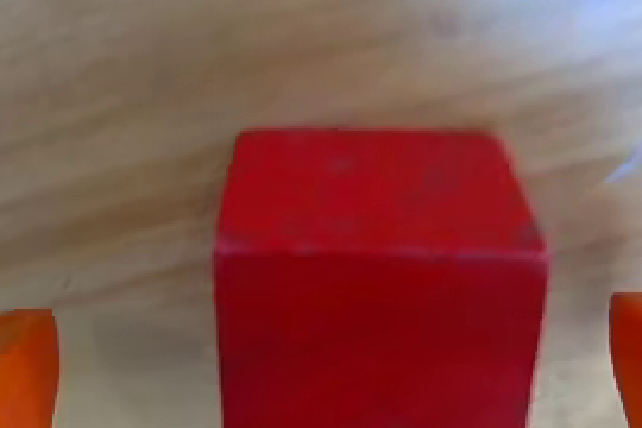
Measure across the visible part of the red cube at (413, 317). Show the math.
Physical span ≈ 3.8 cm
Edge pixels: (218, 314), (544, 320)
Span in pixels = √((544 - 218)² + (320 - 314)²) = 326 px
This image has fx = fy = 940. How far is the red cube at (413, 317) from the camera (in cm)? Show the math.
Distance from the camera = focal length × physical span / span in pixels = 940 × 3.8 / 326 = 11.0 cm
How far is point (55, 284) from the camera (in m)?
0.159
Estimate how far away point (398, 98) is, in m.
0.141
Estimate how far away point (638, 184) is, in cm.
14.6
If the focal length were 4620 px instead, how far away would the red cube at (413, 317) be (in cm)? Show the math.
Distance from the camera = focal length × physical span / span in pixels = 4620 × 3.8 / 326 = 53.9 cm
